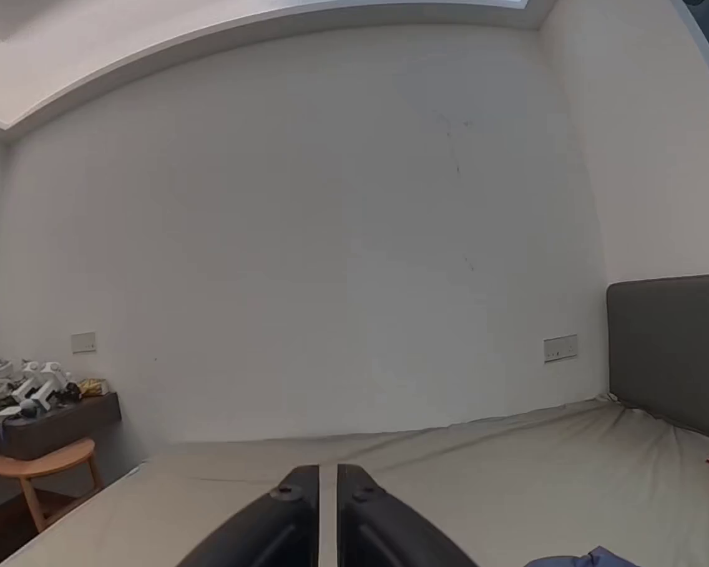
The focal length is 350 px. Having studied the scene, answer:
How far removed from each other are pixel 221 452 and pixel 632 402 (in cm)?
169.1

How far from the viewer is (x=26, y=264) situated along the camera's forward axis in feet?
4.642

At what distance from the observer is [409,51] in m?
1.446

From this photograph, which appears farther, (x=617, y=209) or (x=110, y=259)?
(x=110, y=259)

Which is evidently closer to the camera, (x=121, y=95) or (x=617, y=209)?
(x=617, y=209)

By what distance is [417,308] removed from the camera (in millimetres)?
1368

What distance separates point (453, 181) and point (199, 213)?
3.519 ft

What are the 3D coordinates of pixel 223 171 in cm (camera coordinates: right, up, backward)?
(-55.7, 49.2, -141.9)

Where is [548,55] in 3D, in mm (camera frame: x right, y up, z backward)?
(1023, 1204, -1440)

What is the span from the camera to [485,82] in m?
1.431

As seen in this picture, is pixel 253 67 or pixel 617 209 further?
pixel 253 67

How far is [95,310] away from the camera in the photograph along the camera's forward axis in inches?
54.68

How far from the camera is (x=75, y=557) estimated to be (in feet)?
1.566

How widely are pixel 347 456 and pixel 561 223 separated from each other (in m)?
1.295

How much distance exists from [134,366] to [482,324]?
60.02 inches

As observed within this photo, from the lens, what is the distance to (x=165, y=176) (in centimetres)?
142.4

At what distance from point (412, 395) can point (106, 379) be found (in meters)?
1.410

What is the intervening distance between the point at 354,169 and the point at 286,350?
782 millimetres

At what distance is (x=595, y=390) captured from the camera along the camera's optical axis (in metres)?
1.325

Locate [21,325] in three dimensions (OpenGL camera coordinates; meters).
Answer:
(-1.869, -0.190, -1.393)

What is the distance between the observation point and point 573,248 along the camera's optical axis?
4.506 ft
